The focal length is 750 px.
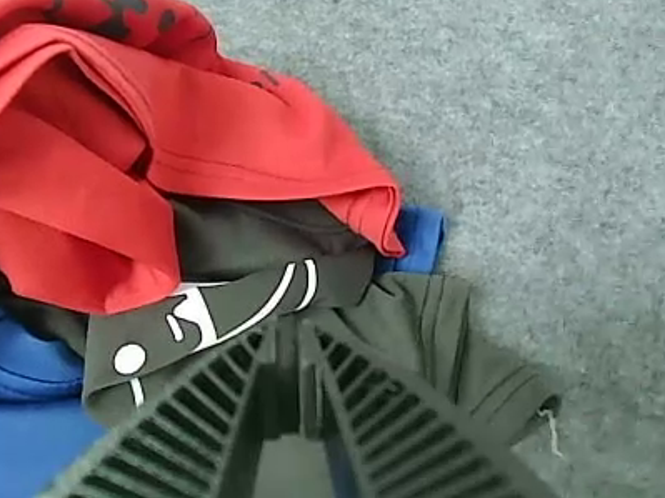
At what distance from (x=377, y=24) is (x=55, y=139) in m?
0.249

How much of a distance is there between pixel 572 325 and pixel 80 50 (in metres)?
0.248

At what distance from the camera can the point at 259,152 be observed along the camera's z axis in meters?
0.292

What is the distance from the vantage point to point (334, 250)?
30.6cm

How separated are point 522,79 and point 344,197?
0.512 feet

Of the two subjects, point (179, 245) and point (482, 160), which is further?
point (482, 160)

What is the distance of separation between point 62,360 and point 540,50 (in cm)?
29.4

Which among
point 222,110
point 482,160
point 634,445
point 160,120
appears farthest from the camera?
point 482,160

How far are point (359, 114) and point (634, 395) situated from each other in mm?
192

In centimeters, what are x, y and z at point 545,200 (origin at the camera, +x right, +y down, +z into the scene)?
(10.7, -2.4, 37.5)

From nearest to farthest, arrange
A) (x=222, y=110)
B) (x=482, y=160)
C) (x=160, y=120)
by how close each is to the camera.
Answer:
(x=160, y=120) < (x=222, y=110) < (x=482, y=160)

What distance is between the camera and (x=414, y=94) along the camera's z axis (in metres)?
0.402

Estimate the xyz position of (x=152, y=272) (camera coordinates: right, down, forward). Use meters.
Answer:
(-0.062, 0.008, 0.262)

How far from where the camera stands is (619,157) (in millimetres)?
384

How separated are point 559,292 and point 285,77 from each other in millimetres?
162

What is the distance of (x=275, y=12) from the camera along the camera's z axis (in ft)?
1.403

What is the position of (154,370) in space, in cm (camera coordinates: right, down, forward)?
(-6.1, 4.2, 26.1)

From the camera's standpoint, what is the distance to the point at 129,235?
9.42 inches

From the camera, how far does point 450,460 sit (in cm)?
9.4

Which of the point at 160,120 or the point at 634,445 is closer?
the point at 160,120

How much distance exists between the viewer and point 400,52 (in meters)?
0.413

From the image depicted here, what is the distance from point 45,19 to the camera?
0.216 metres

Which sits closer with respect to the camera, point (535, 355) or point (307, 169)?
point (307, 169)
